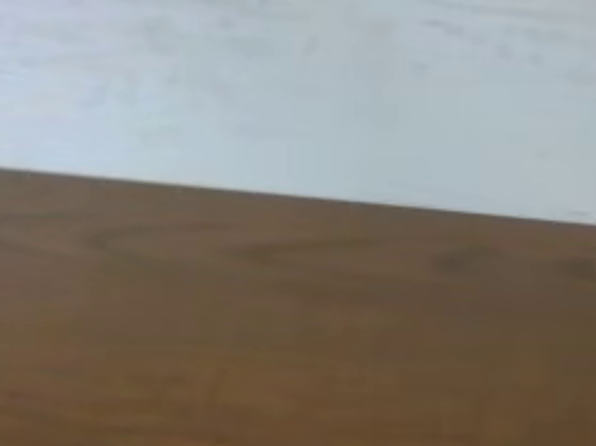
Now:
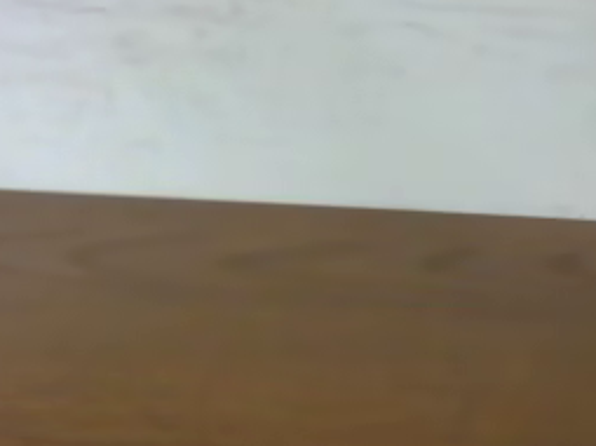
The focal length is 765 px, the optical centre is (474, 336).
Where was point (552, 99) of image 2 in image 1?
[574, 104]
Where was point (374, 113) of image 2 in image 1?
[395, 111]
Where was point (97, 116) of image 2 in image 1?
[119, 101]
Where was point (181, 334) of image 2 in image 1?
[195, 322]
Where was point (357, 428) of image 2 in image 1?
[368, 424]
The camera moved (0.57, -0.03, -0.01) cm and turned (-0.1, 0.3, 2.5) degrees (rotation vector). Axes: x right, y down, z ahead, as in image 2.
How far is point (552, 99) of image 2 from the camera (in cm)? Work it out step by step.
Match in image 1: (574, 104)
Lens distortion: small
With the camera's turn undone = (574, 104) rotated by (0.1, -0.3, -2.5) degrees = (560, 99)
Shift in x = 560 - 552 = 8 px, too small to triangulate
Depth by eye: about 56.8 cm
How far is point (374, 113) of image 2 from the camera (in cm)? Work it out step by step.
Match in image 1: (395, 111)
Lens distortion: small
With the camera's turn undone = (395, 111) rotated by (0.1, -0.3, -2.5) degrees = (381, 113)
Shift in x = 381 - 374 = 7 px, too small to triangulate
Depth by eye: about 57.0 cm
